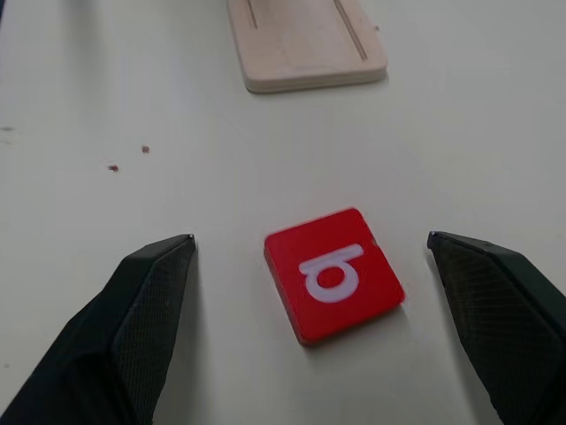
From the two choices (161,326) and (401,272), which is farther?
(401,272)

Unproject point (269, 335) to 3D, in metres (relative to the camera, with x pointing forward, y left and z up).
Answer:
(0.096, 0.003, -0.034)

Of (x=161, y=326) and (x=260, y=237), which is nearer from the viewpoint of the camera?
(x=161, y=326)

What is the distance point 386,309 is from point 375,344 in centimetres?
1.1

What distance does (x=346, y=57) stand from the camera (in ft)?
0.480

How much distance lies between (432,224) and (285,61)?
86 mm

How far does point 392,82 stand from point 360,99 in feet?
0.061

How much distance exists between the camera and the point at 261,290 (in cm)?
10.1

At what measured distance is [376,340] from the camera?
0.096 m

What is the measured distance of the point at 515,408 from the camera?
0.066m

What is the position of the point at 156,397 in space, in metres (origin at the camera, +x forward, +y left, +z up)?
(0.072, 0.026, -0.039)

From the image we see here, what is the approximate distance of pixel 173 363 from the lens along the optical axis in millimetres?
91

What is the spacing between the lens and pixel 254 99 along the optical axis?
14.0 centimetres

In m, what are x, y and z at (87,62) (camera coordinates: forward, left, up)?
(0.142, 0.079, 0.062)

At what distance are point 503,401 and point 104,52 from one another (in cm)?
17.6

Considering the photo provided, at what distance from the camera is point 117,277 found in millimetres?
69

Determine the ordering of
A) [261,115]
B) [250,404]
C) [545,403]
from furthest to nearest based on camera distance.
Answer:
1. [261,115]
2. [250,404]
3. [545,403]

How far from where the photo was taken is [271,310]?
9.9 cm

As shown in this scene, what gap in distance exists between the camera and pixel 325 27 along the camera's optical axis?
0.154 metres

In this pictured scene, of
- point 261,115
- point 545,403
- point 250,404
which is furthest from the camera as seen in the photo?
point 261,115

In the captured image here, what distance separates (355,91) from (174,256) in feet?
0.346

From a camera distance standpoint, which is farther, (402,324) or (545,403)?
(402,324)

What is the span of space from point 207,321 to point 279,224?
36 mm
